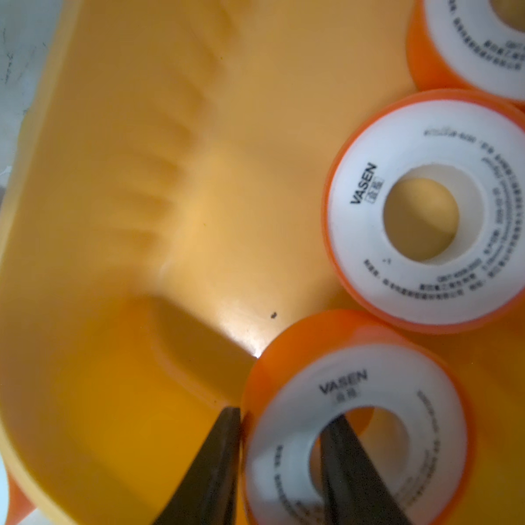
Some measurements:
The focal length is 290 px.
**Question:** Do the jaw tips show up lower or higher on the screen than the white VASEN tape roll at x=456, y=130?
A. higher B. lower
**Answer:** B.

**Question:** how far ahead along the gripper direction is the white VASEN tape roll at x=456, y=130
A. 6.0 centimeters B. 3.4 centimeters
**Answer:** B.

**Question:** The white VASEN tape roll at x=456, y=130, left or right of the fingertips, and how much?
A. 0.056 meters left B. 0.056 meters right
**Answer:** B.

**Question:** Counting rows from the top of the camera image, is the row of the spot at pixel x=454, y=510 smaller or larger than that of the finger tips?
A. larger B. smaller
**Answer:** A.

